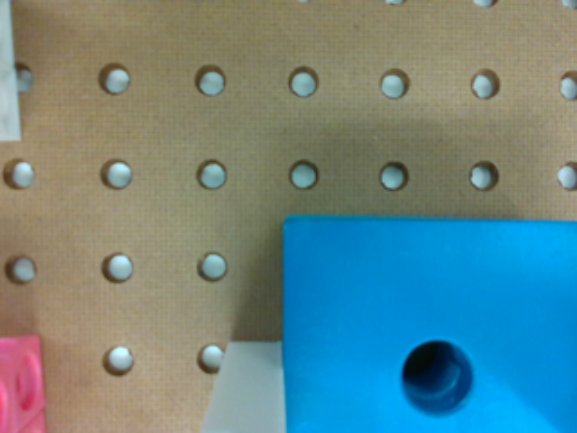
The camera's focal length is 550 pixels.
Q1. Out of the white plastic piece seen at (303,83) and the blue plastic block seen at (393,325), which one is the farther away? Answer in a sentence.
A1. I think the white plastic piece.

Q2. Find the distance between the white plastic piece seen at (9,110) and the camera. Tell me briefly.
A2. About 14 cm from the camera.

